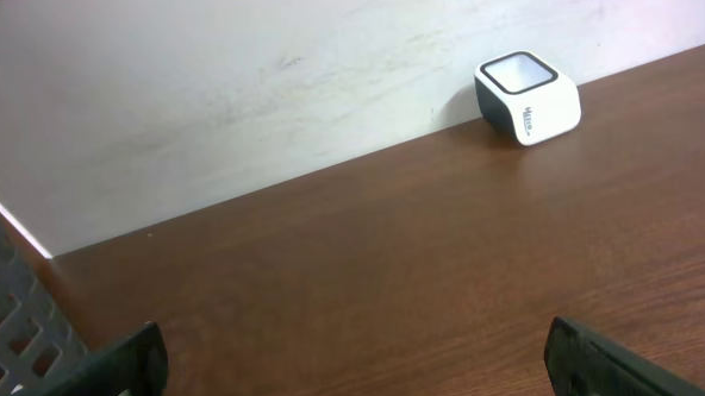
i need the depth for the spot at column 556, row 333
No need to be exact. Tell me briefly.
From the viewpoint of this photo, the spot at column 556, row 333 is 0.09 m away.

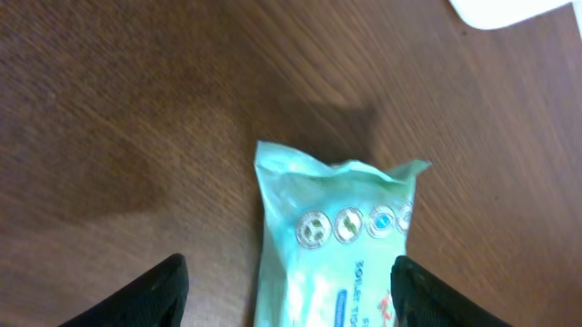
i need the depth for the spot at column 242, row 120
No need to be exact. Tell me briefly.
From the viewpoint of this photo, the spot at column 242, row 120 is 0.13 m away.

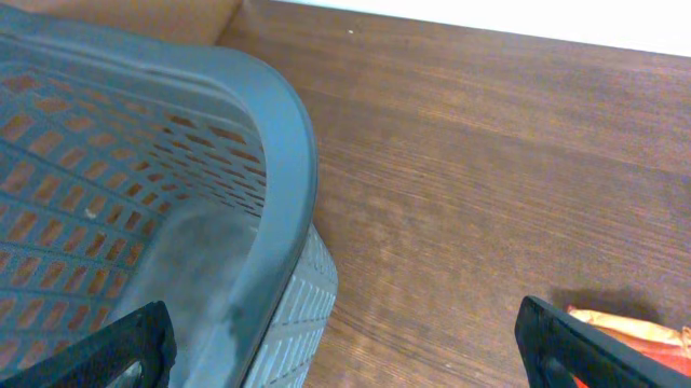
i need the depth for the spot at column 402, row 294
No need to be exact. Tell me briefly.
From the viewpoint of this photo, the spot at column 402, row 294 is 0.37 m away.

